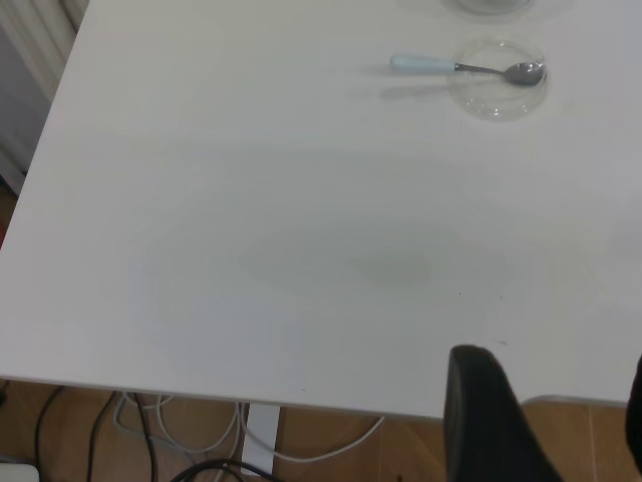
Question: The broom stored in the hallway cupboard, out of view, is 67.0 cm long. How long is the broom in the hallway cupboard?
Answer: 67.0 cm

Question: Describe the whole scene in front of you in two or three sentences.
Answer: A mostly bare white table fills the view, with a spoon resting on a clear round dish near the top and part of another clear item cut off at the edge. Below the table's near edge, black and white cables lie on a brown floor. Dark gripper fingers show at the lower right.

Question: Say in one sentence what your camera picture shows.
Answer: It shows a white tabletop with a spoon on a clear dish, above a brown floor with cables on it.

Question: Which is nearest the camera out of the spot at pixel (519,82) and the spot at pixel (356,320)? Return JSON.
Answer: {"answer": "spot at pixel (356,320)"}

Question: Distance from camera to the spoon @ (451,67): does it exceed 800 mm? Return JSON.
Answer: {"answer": false}

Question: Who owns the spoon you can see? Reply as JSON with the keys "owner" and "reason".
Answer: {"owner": null, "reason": "The photo doesn't show who the spoon belongs to."}

